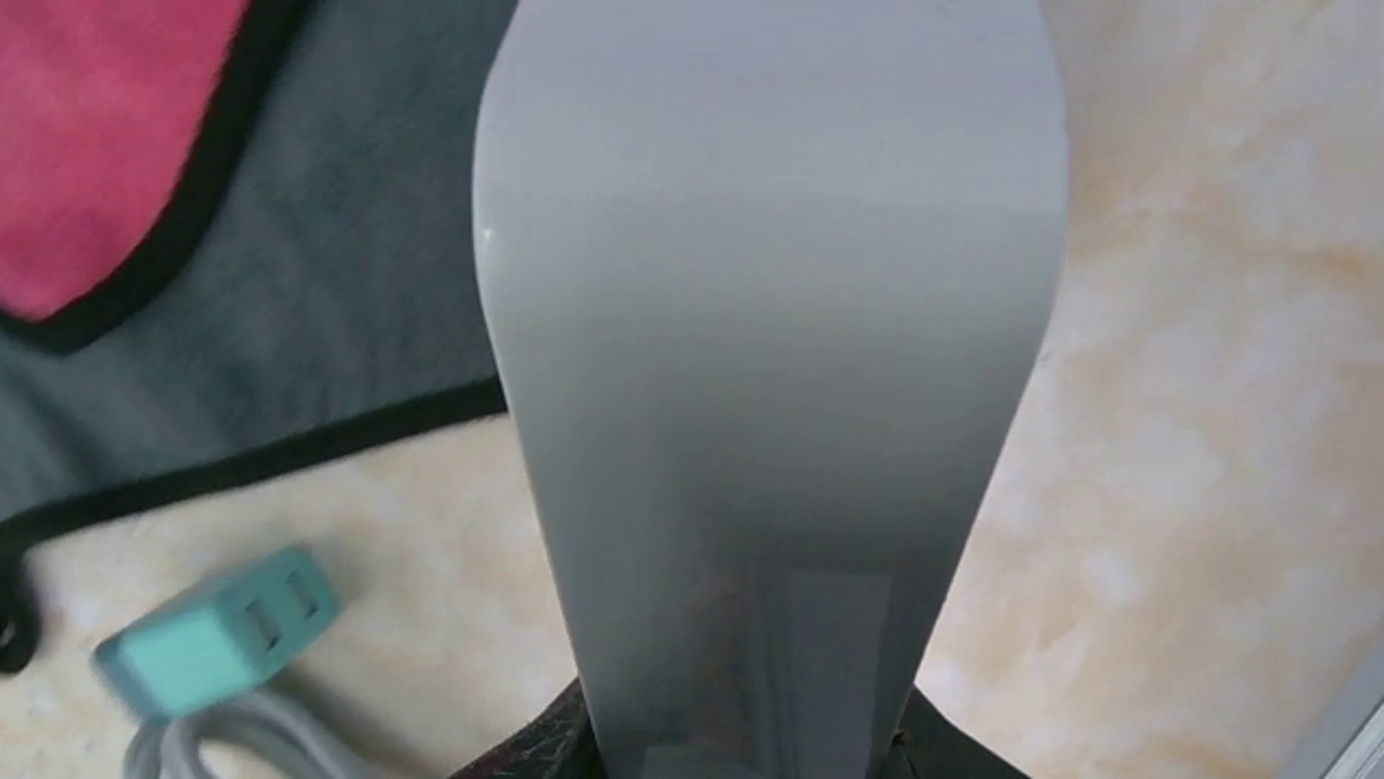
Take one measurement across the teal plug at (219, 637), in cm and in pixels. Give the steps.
Actual span ~ 3.1 cm
Edge pixels: (191, 590), (250, 688)
Apparent span = sqrt((250 - 191)**2 + (688 - 590)**2) = 114 px
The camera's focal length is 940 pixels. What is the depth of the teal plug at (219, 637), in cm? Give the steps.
Depth = focal length * actual span / apparent span = 940 * 3.1 / 114 = 25.6 cm
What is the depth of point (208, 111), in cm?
21.5
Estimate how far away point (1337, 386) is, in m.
0.209
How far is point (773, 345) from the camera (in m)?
0.057
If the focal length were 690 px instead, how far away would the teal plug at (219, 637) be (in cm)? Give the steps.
Depth = focal length * actual span / apparent span = 690 * 3.1 / 114 = 18.8 cm
